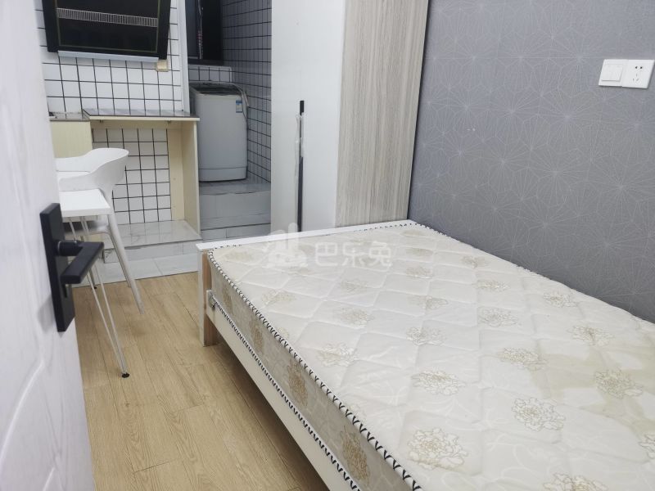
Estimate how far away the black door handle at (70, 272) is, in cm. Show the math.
Edges: (48, 205), (66, 330)
True size ≈ 18.5 cm
Size in pixels = √((66 − 48)² + (330 − 205)²) = 126 px
Focal length ≈ 510 px
Distance = focal length × true size ÷ size in pixels = 510 × 18.5 ÷ 126 = 74.9 cm
